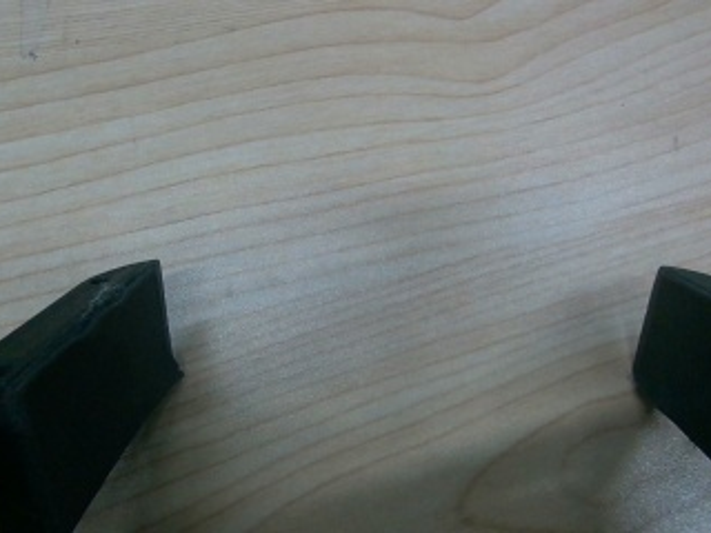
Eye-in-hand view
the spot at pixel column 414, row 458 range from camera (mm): 89
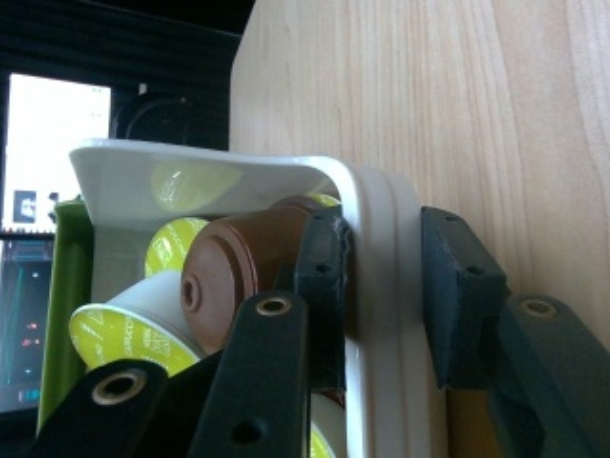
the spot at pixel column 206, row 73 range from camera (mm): 2070
